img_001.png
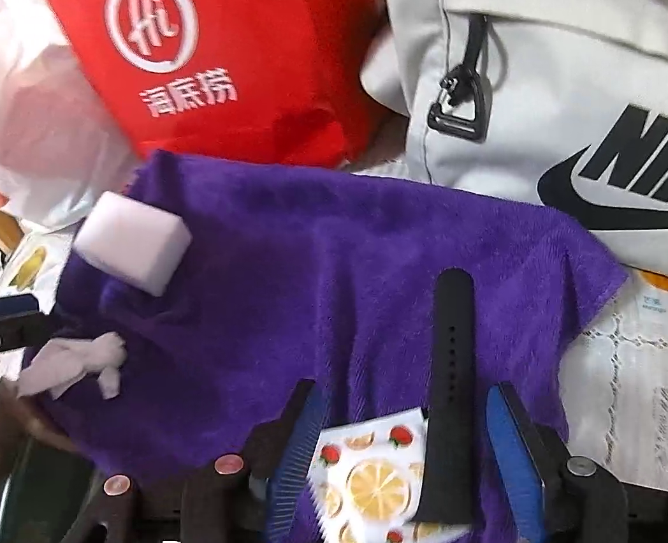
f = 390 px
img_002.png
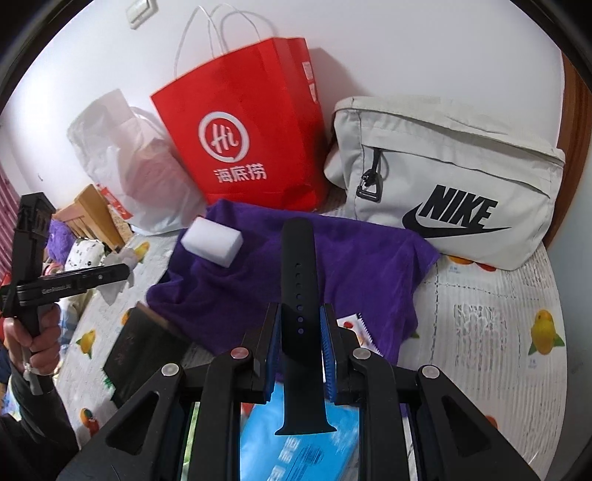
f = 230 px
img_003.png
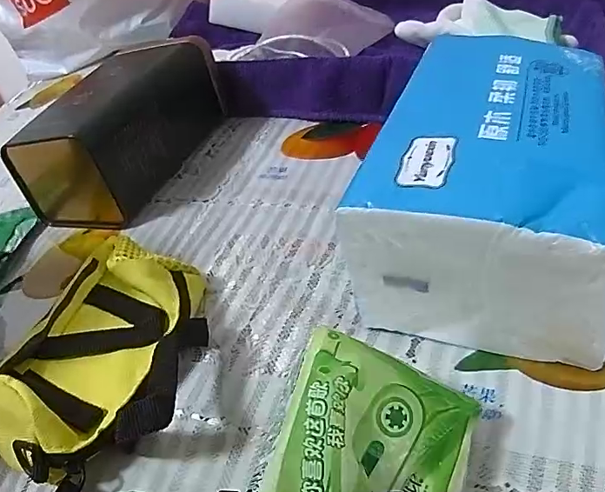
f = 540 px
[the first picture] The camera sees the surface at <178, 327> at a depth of 228 millimetres.
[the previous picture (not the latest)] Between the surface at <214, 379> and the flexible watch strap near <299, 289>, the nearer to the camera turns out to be the surface at <214, 379>.
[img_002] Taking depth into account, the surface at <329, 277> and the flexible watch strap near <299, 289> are 162 millimetres apart.
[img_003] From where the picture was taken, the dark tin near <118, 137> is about 265 millimetres away.
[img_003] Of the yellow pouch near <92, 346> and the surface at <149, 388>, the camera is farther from the yellow pouch near <92, 346>.
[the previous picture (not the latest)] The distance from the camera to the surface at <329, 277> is 279 millimetres.
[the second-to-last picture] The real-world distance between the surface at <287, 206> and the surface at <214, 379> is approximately 318 millimetres.
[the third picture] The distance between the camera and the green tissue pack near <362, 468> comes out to 116 millimetres.
